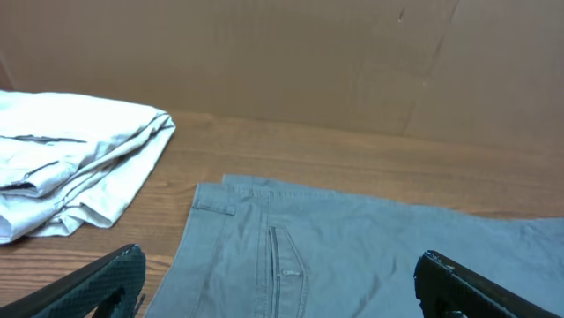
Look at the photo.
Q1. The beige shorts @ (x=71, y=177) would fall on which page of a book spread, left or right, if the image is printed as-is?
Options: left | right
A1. left

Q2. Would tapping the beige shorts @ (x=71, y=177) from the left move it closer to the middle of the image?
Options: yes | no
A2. yes

